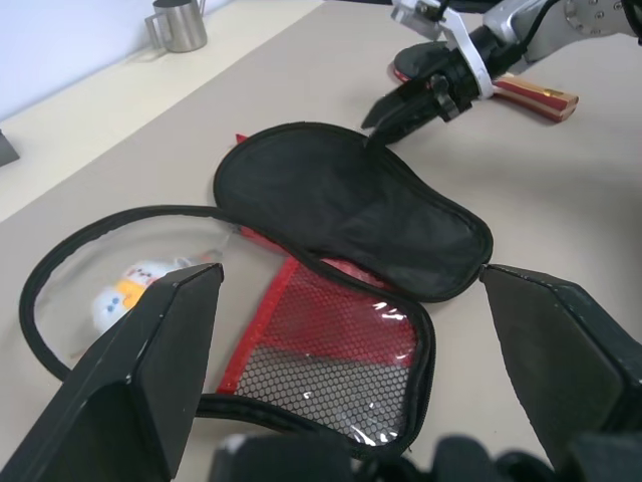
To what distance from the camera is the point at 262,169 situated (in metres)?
0.38

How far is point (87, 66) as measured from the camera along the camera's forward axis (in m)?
0.63

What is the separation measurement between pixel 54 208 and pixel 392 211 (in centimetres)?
31.9

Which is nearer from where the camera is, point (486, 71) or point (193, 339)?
point (193, 339)

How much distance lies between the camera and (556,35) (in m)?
0.31

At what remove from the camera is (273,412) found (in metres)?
0.21

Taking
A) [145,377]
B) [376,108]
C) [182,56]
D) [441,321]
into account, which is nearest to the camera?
[145,377]

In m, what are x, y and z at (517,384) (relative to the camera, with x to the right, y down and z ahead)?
(0.042, 0.031, 0.085)

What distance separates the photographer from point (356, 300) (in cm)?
27.7

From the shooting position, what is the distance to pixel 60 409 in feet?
0.18

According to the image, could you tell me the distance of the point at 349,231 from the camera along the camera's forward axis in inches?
12.84

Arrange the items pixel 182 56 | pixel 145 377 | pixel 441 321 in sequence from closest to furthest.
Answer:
1. pixel 145 377
2. pixel 441 321
3. pixel 182 56

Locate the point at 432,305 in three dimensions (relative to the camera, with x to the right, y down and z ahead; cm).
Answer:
(8.0, 4.5, 28.5)

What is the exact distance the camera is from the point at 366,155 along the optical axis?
0.39m

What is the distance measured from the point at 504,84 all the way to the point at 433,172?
16.5cm

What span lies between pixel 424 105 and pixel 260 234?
0.18 metres

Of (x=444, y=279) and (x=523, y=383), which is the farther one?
(x=444, y=279)

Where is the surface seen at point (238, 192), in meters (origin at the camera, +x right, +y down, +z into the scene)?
(-0.075, -0.046, 0.357)

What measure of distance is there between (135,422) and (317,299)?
0.720 ft

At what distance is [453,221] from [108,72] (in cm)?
59.3

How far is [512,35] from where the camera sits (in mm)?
320
